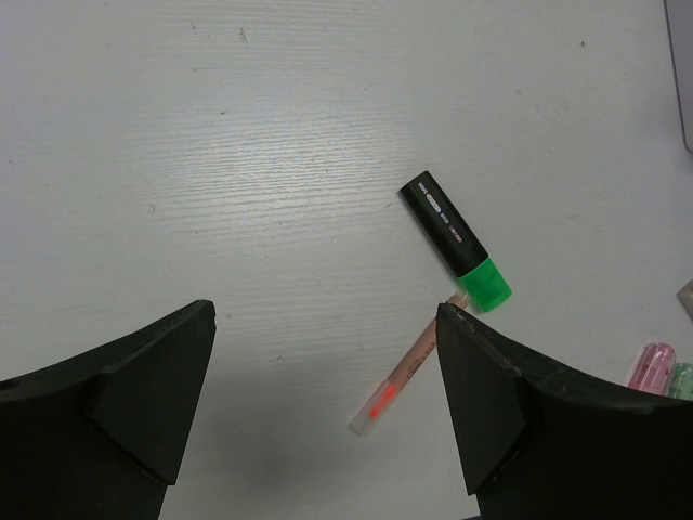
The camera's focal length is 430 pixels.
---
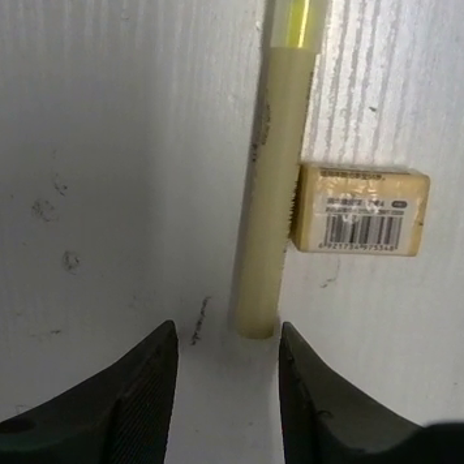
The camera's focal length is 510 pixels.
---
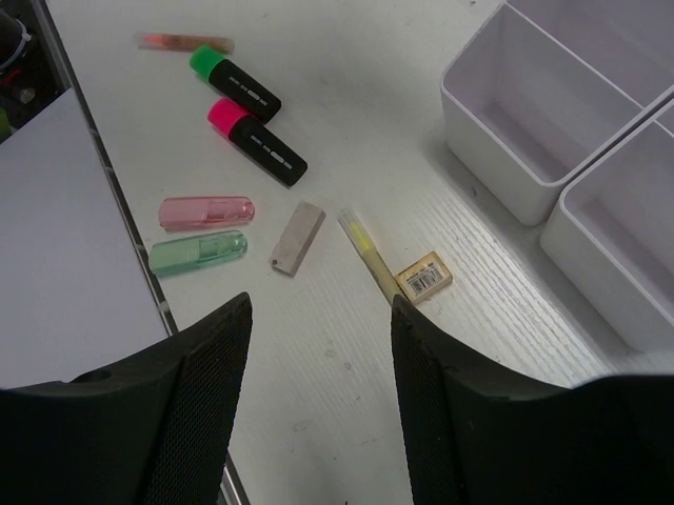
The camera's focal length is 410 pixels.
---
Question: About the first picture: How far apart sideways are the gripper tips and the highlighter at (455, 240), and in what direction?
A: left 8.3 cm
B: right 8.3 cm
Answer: B

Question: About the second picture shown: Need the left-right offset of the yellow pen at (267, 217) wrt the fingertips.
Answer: Right 1.1 cm

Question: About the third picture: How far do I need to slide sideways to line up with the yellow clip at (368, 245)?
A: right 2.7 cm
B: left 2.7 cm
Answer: A

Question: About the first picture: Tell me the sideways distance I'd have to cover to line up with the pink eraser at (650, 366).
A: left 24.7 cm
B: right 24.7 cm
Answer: B

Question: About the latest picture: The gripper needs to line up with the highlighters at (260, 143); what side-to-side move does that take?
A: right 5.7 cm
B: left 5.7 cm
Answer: B

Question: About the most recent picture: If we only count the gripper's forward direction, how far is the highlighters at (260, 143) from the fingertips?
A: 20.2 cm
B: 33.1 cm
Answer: A

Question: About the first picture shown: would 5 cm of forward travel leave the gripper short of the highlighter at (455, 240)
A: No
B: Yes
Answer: B

